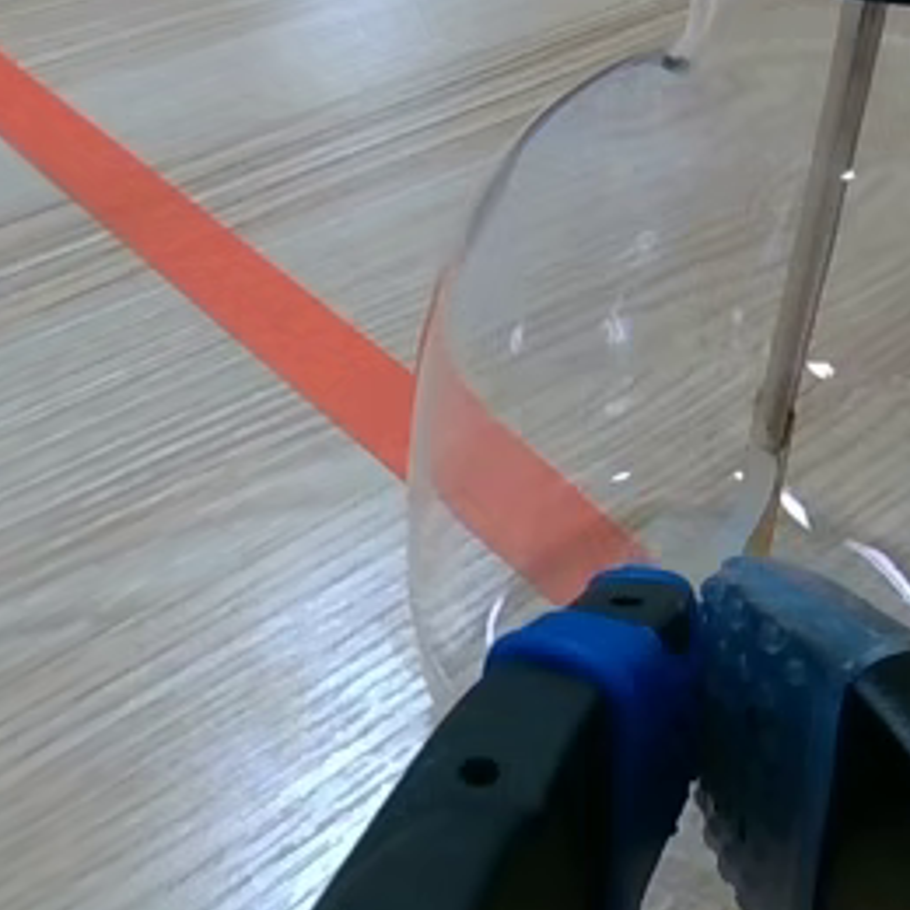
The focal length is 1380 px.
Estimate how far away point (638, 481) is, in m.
0.141
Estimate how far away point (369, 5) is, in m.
0.381
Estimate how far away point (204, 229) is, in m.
0.297
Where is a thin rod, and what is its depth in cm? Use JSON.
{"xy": [862, 19], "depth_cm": 12.4}
